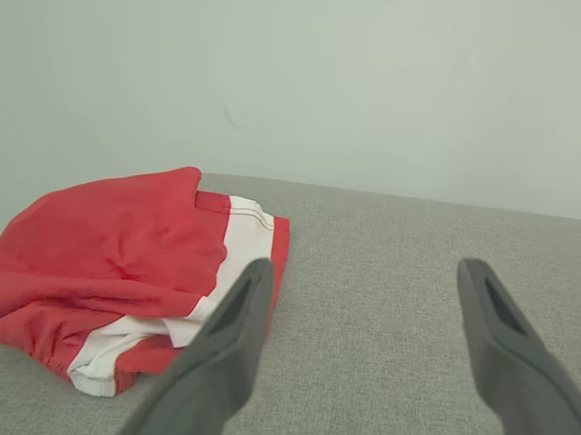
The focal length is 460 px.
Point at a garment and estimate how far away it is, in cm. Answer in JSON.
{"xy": [121, 255], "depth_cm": 26.9}
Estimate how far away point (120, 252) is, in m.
0.27
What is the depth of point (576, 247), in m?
0.43
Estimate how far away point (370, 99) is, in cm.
62.2
